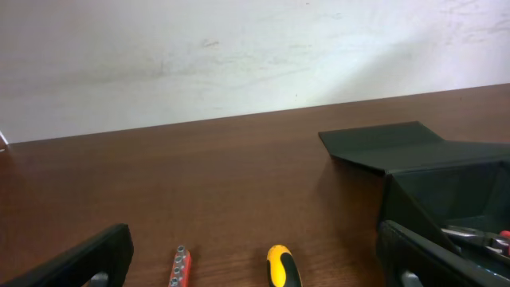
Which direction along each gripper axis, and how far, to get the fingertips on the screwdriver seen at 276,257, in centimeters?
2.1 right, 13.6 down, 10.5 forward
